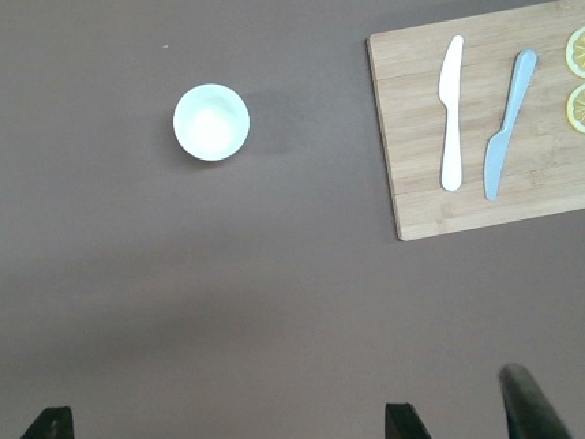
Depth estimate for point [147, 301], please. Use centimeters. 62.2 cm
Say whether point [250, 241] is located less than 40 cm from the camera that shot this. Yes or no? no
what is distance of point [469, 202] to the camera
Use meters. 0.627 m
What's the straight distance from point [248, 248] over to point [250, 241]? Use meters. 0.008 m
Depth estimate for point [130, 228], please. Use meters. 0.613 m
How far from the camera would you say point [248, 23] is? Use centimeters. 60.0 cm
